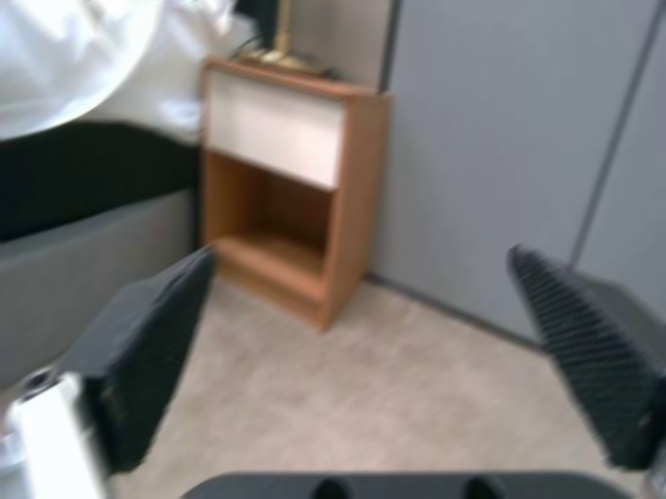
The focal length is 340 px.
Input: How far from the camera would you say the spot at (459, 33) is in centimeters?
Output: 88.8
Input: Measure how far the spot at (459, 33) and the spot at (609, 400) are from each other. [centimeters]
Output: 96.4
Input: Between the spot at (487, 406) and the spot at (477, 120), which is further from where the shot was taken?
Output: spot at (477, 120)
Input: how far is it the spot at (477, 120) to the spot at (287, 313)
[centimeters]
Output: 64.0
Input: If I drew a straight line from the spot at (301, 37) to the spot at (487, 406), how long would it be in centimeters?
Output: 92.4
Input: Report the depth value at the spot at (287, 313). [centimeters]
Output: 87.6
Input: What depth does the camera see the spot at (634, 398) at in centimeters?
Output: 7.5
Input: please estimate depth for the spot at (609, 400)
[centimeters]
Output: 8.1
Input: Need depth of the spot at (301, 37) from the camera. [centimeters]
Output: 104.5
